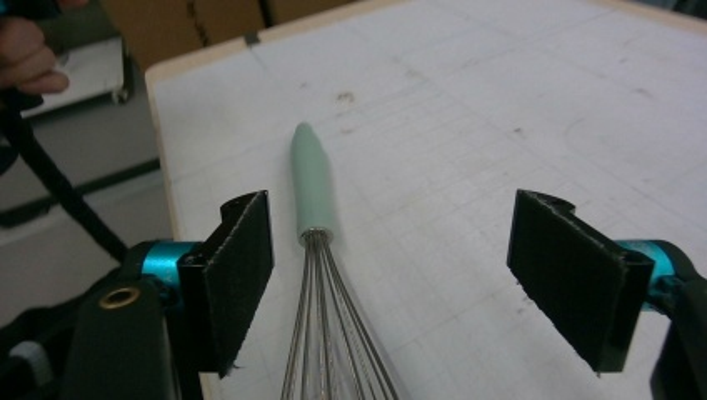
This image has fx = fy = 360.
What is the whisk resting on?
The whisk is lying on a white tabletop.
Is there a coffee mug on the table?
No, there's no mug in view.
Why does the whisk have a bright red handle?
It doesn't; its handle is pale green.
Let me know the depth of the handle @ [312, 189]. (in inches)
9.1 in
